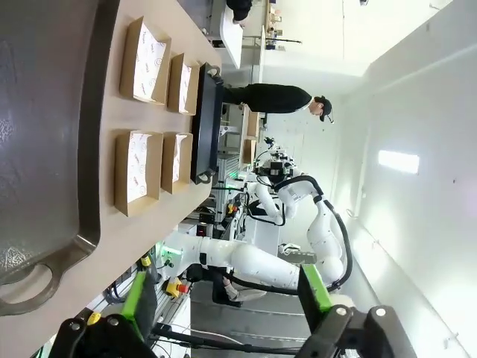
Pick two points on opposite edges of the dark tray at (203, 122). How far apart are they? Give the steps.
True size ≈ 40.2 cm
Edge pixels: (200, 182), (211, 66)
Size in pixels = sqrt((211 - 200)^2 + (182 - 66)^2) = 117 px
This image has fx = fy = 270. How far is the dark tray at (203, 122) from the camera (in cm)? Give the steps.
Distance = focal length * true size / size in pixels = 270 * 40.2 / 117 = 92.8 cm
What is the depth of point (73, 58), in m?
0.276
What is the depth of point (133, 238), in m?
0.518
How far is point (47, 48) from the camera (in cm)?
22.7
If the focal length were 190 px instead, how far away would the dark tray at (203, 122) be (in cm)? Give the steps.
Distance = focal length * true size / size in pixels = 190 * 40.2 / 117 = 65.3 cm
